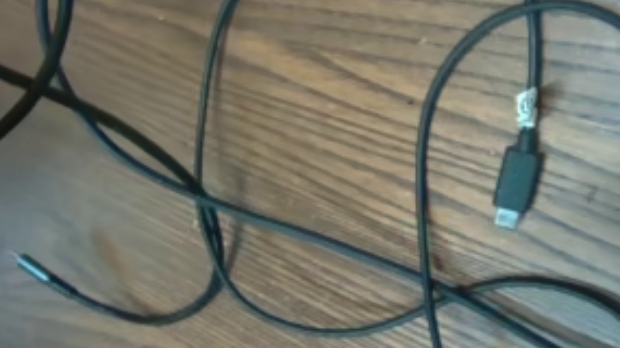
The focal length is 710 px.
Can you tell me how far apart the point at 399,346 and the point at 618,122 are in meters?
0.125

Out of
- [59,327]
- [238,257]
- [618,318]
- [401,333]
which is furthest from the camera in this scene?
[59,327]

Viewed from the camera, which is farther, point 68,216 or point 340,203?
point 68,216

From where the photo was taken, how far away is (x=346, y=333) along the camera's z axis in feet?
0.968

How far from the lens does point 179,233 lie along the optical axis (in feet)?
1.162

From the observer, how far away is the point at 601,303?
0.226m

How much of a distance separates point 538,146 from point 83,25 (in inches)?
9.51

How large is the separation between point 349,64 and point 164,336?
0.615ft

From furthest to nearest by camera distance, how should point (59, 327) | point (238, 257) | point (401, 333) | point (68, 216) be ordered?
point (59, 327)
point (68, 216)
point (238, 257)
point (401, 333)

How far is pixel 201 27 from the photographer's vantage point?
0.321m

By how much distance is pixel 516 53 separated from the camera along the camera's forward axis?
23.4 centimetres

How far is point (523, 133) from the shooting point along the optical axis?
0.233 meters

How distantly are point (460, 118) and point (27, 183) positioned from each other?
285 millimetres

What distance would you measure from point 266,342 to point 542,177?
158 millimetres

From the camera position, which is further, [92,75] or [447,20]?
[92,75]

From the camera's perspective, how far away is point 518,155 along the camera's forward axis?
0.231 metres

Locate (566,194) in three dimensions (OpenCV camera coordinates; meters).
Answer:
(0.086, 0.007, 0.229)

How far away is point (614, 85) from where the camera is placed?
8.47 inches

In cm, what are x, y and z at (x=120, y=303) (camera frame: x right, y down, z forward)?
(-10.4, 7.2, 39.5)

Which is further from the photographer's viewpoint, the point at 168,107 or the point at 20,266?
the point at 20,266

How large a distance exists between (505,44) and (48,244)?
0.304 metres

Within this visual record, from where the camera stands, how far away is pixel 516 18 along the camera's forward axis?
23.2 centimetres

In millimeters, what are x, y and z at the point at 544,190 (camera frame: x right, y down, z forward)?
(80, 5, 234)
